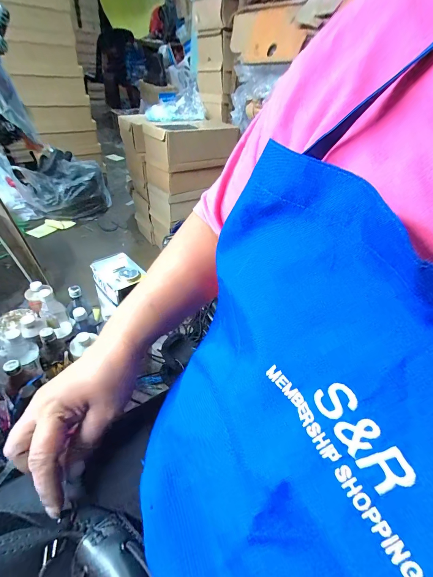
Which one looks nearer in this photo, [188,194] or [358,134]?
[358,134]

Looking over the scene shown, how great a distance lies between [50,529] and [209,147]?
3.529ft

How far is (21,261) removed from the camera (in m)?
0.85

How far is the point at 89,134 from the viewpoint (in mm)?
1651

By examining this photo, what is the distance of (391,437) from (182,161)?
1.03 metres

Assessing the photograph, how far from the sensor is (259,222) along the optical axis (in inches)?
6.83

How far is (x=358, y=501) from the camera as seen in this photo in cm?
10.7

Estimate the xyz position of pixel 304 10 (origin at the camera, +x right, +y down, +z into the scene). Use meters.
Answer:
(0.231, -0.729, 0.746)

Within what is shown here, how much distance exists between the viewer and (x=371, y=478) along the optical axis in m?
0.11

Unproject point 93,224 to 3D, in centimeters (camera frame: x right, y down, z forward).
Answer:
(-61.8, -32.1, 142.8)

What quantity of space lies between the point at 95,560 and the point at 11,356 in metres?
0.65

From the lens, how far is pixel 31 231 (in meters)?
1.30

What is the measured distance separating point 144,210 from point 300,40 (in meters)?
0.86

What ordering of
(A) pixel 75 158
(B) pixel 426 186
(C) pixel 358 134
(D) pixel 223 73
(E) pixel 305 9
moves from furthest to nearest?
(A) pixel 75 158 > (D) pixel 223 73 > (E) pixel 305 9 > (C) pixel 358 134 > (B) pixel 426 186

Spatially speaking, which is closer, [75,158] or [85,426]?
[85,426]

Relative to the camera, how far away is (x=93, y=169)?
1.46m

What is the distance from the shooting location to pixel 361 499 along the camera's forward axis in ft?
0.35

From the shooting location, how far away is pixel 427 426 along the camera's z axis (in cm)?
10.7

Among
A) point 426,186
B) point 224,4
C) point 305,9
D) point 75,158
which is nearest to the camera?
point 426,186

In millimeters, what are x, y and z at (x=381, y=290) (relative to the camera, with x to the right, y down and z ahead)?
(74, 1, 127)

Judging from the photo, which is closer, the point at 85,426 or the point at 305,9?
the point at 85,426

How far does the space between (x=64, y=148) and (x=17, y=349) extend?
1325 mm
